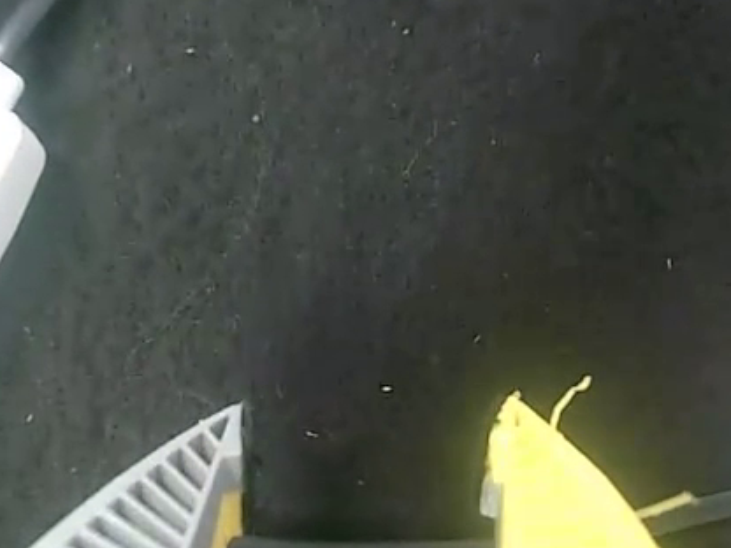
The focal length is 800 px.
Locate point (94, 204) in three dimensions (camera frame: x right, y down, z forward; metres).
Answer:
(-0.051, -0.013, 0.149)

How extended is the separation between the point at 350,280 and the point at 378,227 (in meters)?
0.012

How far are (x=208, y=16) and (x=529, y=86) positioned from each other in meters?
0.064

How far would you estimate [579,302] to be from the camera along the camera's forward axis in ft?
0.517

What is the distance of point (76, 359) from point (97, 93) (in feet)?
0.164

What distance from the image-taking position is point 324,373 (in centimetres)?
15.0

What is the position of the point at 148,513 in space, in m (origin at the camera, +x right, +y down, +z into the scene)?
(-0.027, 0.030, 0.098)

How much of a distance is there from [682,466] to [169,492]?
3.98 inches

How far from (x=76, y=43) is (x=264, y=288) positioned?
5.8 cm

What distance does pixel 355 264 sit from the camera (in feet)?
0.503

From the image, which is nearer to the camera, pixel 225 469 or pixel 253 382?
pixel 225 469

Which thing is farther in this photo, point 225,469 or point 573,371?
point 573,371

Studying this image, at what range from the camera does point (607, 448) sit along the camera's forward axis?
0.507 ft

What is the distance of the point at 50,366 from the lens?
0.473ft

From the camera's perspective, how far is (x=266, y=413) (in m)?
0.148

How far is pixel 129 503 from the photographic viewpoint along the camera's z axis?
99 millimetres

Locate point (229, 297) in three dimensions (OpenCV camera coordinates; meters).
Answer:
(-0.026, 0.004, 0.150)

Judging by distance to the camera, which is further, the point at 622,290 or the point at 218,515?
the point at 622,290

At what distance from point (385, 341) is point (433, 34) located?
0.201 ft

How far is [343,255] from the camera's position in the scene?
15.3cm

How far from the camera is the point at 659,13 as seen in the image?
16.7 cm
